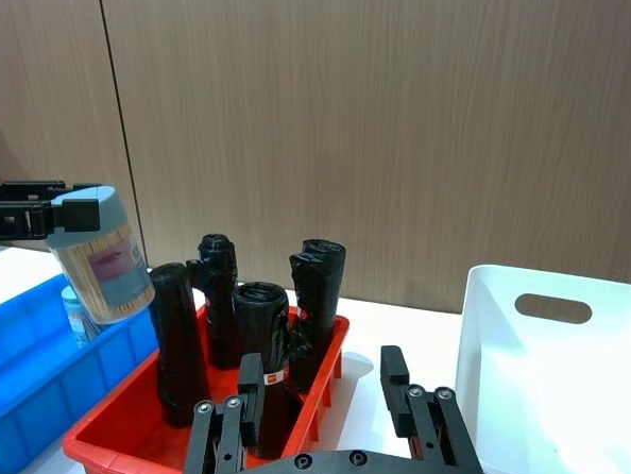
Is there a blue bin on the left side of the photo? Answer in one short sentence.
Yes, there is a blue bin on the left side.
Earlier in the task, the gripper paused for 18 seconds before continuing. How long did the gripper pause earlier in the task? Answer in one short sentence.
The gripper paused for 18 seconds.
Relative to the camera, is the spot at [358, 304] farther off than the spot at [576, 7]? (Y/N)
Y
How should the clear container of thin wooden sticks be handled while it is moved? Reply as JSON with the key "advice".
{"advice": "Grip it firmly but gently and keep its lid closed so the sticks do not spill"}
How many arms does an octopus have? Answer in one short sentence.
An octopus has eight arms.
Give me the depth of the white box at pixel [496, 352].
51.8 centimeters
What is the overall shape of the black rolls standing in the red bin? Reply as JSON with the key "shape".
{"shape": "cylinder"}
